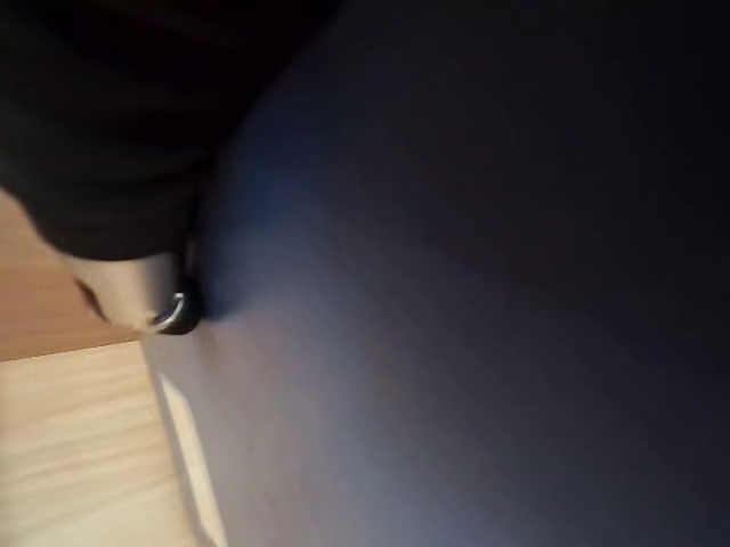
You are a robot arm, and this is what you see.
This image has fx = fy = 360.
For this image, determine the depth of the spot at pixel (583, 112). Approximately 3.3 cm.
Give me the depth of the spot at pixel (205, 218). Looks like 10.6 cm.
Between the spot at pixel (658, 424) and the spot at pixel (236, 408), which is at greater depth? The spot at pixel (236, 408) is the more distant one.
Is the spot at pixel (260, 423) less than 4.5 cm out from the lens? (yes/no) no
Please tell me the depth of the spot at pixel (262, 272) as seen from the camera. The camera is 8.6 cm from the spot at pixel (262, 272).
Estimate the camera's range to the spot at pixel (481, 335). The depth is 4.6 cm.
